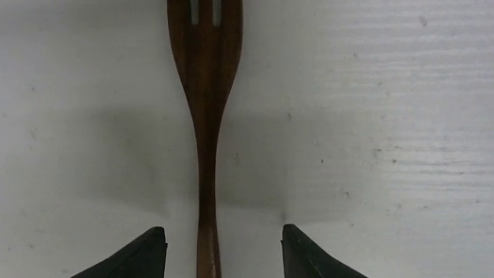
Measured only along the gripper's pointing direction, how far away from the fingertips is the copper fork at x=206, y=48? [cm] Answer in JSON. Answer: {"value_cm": 3.2}
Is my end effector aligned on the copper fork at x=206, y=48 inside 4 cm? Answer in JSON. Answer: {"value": false}
